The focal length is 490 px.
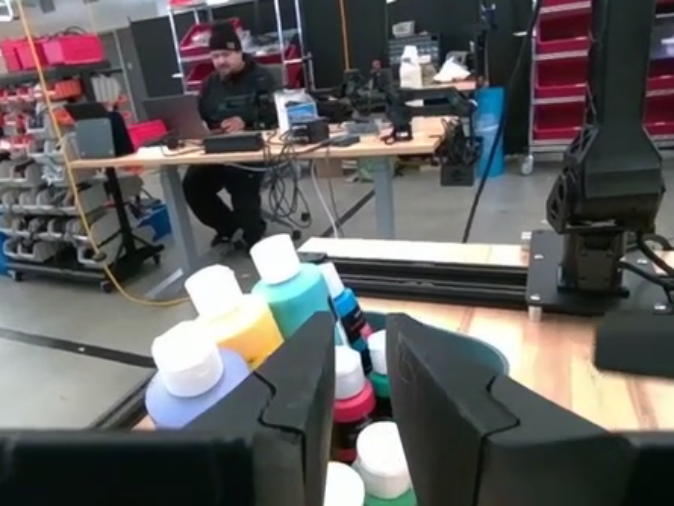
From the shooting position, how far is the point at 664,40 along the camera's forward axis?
3.533 metres

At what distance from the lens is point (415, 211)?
11.111 feet

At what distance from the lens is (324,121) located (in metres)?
2.114

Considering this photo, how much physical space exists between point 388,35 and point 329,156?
2631mm

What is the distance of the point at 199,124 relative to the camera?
253.4 centimetres

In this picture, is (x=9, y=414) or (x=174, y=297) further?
(x=174, y=297)

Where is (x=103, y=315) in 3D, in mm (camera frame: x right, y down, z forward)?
(-1218, 327, 2501)

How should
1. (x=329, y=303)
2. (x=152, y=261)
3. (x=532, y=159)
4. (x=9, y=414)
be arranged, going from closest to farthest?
(x=329, y=303)
(x=9, y=414)
(x=152, y=261)
(x=532, y=159)

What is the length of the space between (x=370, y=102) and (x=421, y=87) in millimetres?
214

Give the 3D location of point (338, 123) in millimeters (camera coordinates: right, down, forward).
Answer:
(4, -583, 2210)

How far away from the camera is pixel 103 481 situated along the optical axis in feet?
0.113

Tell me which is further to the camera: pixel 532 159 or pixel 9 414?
pixel 532 159

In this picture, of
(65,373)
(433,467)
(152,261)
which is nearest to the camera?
(433,467)

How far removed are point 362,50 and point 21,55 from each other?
2709 millimetres

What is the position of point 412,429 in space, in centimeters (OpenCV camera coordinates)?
(1.3, 3.1, 8.6)

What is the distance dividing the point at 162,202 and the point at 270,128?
1.131 meters

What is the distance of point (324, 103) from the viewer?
221.8 cm

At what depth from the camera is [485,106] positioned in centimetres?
366.0

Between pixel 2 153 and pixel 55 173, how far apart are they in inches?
24.65

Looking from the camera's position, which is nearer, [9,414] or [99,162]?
[9,414]

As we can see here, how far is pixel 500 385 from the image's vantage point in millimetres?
71

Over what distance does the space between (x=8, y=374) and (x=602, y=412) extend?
2367mm

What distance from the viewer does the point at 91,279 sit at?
280.1 centimetres
